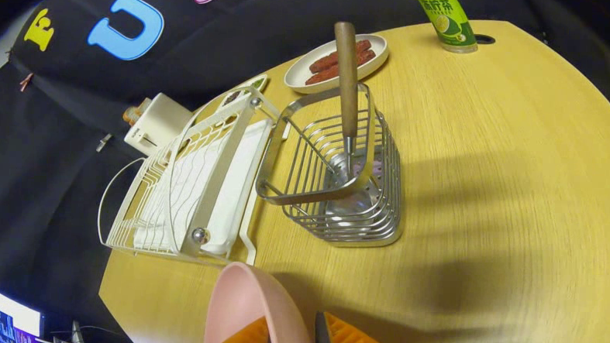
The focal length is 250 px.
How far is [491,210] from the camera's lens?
154mm

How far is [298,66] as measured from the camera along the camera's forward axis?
1.514 ft

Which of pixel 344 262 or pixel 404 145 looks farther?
pixel 404 145

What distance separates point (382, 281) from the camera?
0.555 feet

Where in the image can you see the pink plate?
(232, 305)

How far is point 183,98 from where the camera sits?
815 mm

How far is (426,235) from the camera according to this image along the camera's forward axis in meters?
0.173

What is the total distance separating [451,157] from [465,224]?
75mm

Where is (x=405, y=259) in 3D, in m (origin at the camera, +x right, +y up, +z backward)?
(0.078, -0.074, -0.171)

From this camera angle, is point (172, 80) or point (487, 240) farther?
point (172, 80)

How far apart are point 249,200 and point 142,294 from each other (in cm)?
35.1

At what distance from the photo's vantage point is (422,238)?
0.571 feet

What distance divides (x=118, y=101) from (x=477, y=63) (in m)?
1.161

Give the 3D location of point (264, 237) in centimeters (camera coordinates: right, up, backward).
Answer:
(-4.5, -8.2, -26.7)

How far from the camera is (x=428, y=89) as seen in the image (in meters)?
0.276

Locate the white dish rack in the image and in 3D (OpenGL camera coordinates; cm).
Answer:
(186,183), at (-24.5, -2.1, -48.6)

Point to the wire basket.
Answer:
(341, 176)

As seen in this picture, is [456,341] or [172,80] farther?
[172,80]

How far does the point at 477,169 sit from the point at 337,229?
13.5cm

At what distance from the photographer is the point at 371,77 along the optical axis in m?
0.350

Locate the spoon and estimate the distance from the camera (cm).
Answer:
[347,83], 17.0 cm
